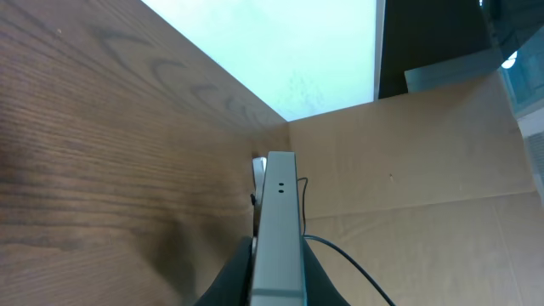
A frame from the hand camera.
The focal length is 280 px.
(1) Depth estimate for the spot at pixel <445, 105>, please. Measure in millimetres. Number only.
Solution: 964
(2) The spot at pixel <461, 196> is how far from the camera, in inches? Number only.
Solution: 35.6
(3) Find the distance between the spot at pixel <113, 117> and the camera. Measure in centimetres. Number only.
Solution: 33.5
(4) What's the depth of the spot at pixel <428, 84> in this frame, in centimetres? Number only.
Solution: 99.9
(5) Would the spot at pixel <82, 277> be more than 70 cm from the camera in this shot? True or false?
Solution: False.
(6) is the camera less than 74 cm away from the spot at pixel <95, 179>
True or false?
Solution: True.
